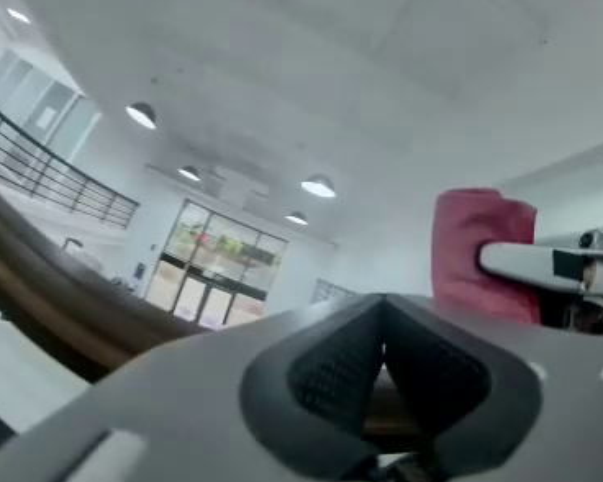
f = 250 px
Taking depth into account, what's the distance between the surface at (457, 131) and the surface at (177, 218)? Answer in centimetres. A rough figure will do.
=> Best guess: 674 centimetres.
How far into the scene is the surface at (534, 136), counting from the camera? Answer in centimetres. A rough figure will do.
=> Roughly 105 centimetres from the viewpoint.
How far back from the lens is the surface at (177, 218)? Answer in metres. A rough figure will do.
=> It's about 6.64 metres away.
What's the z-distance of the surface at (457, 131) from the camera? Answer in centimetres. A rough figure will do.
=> The surface at (457, 131) sits about 204 centimetres away.
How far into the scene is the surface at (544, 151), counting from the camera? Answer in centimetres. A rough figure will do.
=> Around 97 centimetres.
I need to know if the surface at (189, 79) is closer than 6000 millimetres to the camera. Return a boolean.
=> true
